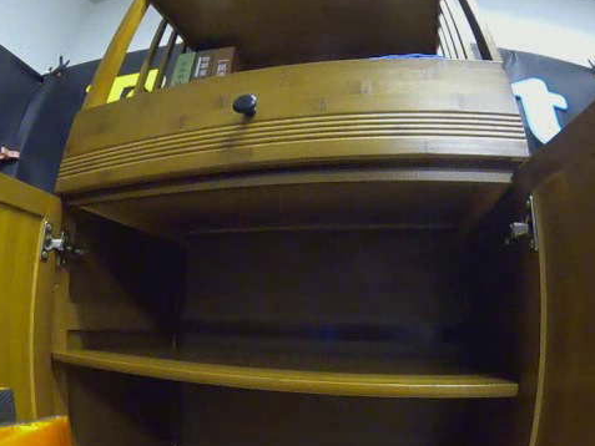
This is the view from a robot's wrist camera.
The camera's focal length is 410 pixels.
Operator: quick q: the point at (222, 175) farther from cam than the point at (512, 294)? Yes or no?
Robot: yes
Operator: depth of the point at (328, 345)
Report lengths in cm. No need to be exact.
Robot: 67
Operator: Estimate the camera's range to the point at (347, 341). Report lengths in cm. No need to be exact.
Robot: 67
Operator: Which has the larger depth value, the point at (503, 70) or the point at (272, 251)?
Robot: point at (272, 251)
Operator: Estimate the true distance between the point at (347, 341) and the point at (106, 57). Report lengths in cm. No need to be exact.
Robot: 70
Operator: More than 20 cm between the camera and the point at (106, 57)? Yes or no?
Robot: yes
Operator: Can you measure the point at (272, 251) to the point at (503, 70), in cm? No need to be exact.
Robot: 53
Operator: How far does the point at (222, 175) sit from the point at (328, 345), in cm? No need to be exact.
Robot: 42
